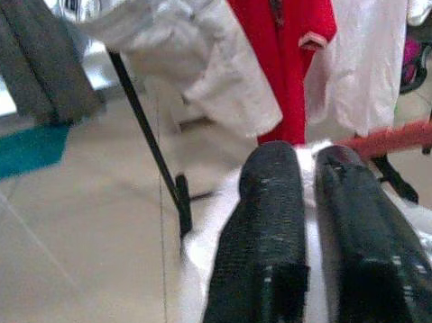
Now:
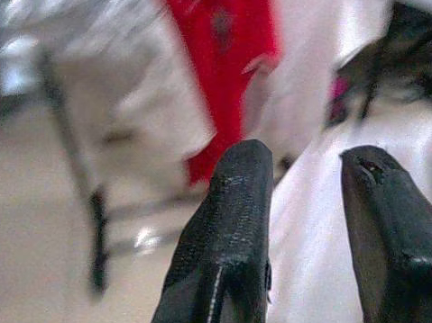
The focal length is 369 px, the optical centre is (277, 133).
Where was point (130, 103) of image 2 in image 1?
[199, 87]
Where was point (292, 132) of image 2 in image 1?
[366, 102]
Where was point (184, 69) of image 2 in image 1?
[247, 48]
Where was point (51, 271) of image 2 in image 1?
[148, 248]
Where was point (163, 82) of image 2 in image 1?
[229, 64]
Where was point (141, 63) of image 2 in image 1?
[205, 47]
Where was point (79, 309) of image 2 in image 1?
[175, 282]
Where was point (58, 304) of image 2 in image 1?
[156, 278]
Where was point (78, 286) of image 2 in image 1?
[171, 262]
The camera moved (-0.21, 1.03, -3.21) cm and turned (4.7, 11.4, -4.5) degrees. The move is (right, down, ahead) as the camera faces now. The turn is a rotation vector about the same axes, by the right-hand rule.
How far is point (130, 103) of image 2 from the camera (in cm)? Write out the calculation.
Same point in image 1: (199, 87)
Lens distortion: small
Without the rotation = (199, 87) rotated by (-4.7, -11.4, 4.5) degrees = (122, 106)
Parallax in x = 122 − 130 = -8 px, too small to triangulate
Estimated depth ≈ 79.8 cm
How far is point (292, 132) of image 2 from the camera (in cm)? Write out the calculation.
Same point in image 1: (366, 102)
Lens distortion: small
Without the rotation = (366, 102) rotated by (-4.7, -11.4, 4.5) degrees = (292, 137)
Parallax in y = 137 − 132 = 5 px, too small to triangulate
Estimated depth ≈ 101.4 cm
